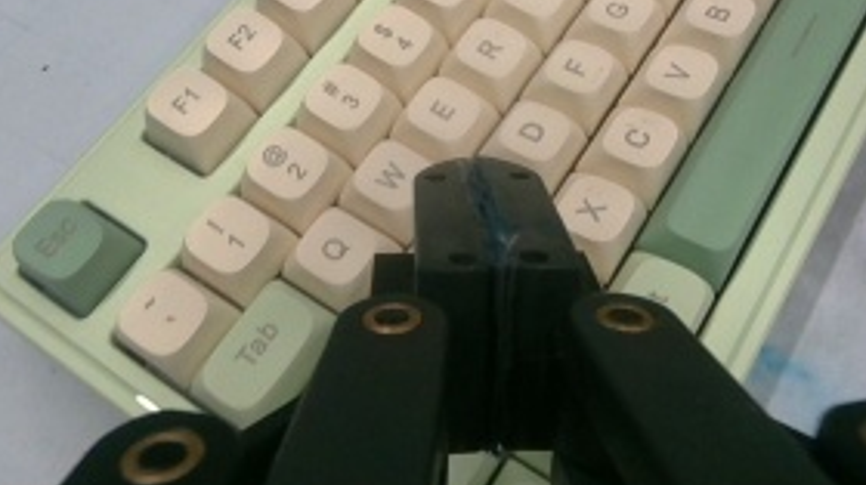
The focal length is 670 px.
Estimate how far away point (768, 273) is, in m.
0.130
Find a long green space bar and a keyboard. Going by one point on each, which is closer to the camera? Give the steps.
Long green space bar: at (697, 230), depth ~ 12.7 cm
Keyboard: at (641, 41), depth ~ 14.7 cm
Compare the depths: 12.7 < 14.7
Closer: long green space bar
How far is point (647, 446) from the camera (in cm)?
6.0
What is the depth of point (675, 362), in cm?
7.0
